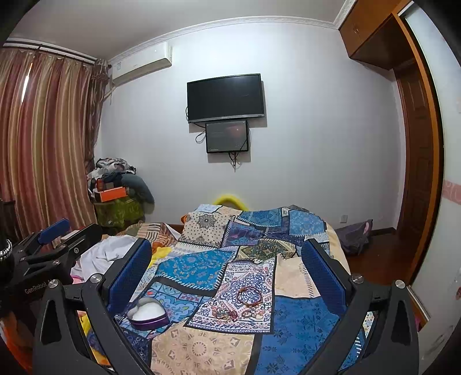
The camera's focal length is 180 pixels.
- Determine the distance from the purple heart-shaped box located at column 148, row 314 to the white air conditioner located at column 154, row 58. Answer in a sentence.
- The segment joining the purple heart-shaped box located at column 148, row 314 and the white air conditioner located at column 154, row 58 has a length of 218.7 cm.
